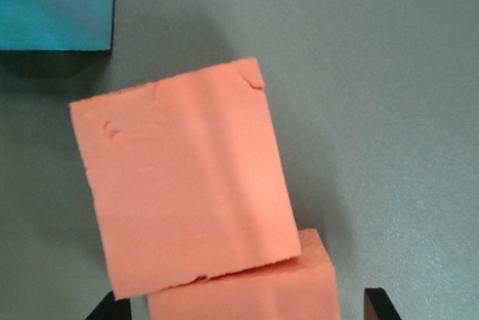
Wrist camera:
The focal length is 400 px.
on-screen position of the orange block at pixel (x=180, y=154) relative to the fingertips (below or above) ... above
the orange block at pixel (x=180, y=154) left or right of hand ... left
